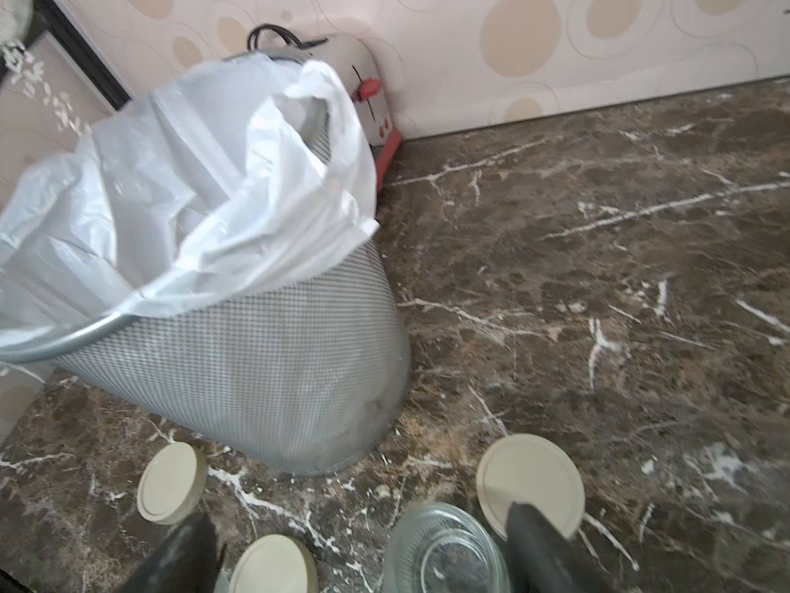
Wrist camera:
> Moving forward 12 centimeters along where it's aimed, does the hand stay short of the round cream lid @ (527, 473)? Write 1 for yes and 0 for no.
1
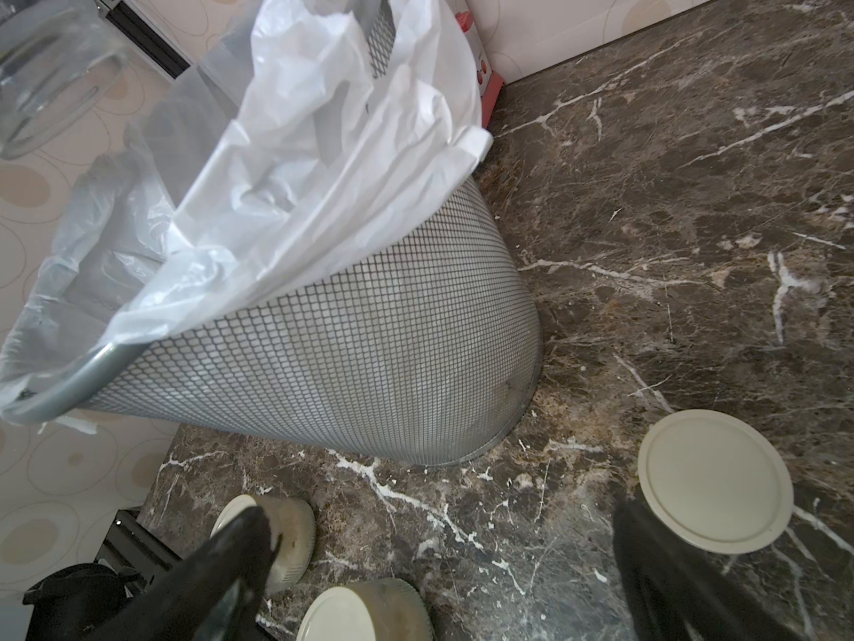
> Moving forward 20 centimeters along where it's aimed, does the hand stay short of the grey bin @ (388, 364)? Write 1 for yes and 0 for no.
0
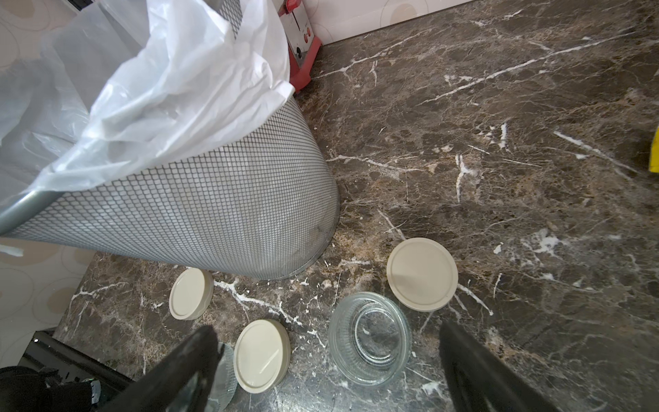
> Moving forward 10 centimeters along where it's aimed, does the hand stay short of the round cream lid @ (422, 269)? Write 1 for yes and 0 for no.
1
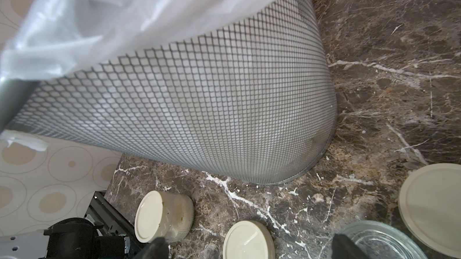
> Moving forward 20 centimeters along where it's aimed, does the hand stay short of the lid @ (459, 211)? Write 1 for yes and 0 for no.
0
